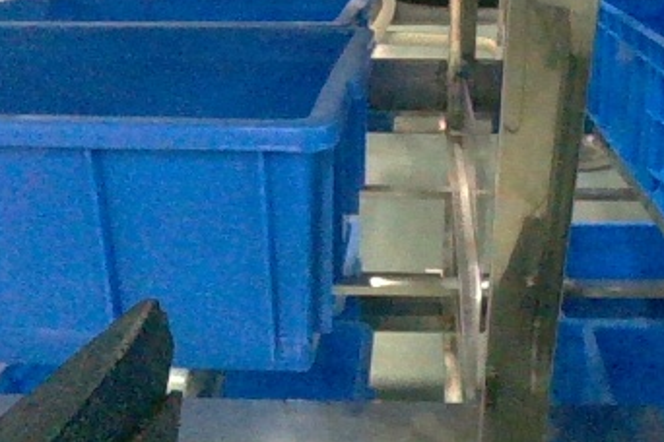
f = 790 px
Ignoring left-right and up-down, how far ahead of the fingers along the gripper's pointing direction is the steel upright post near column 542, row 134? around 236 millimeters
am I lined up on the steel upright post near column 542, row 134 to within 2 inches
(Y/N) N
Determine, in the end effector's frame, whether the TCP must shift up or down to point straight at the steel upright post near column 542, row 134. down
